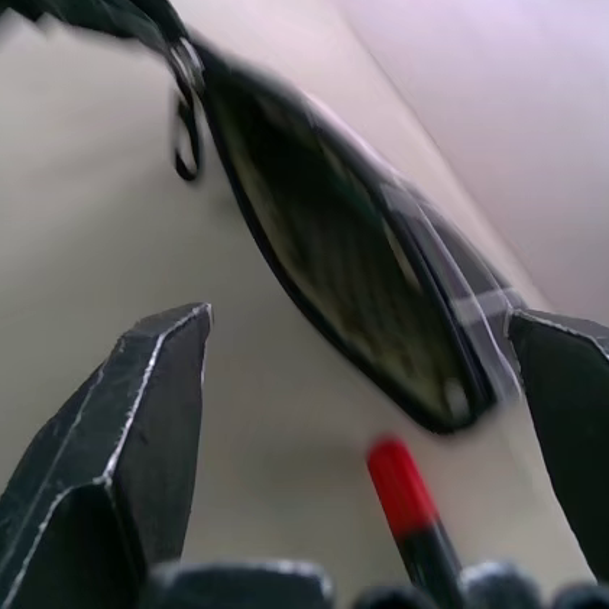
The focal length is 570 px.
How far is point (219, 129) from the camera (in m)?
0.192
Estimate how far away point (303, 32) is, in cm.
33.1
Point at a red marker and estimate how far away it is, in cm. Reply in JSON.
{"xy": [428, 554], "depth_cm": 17.6}
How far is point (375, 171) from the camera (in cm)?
17.4
